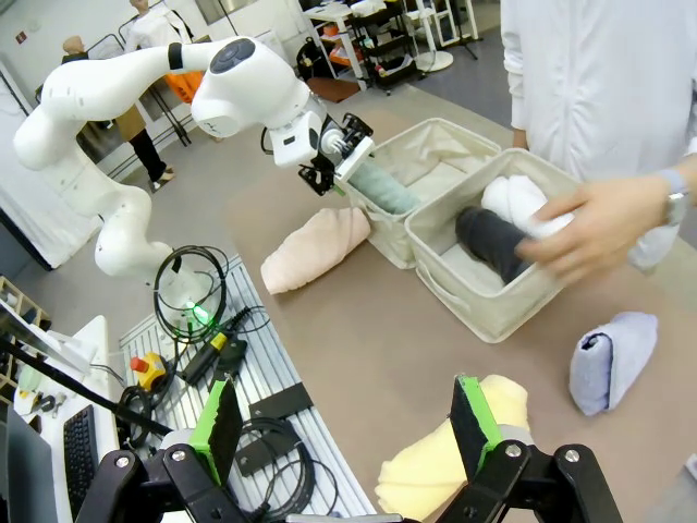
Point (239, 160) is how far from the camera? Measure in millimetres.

~3206mm

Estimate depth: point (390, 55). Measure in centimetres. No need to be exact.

~298cm

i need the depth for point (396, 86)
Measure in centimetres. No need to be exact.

~309cm

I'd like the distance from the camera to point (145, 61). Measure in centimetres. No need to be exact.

~54cm

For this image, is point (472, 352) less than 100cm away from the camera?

Yes

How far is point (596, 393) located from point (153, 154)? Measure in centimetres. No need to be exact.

~371cm

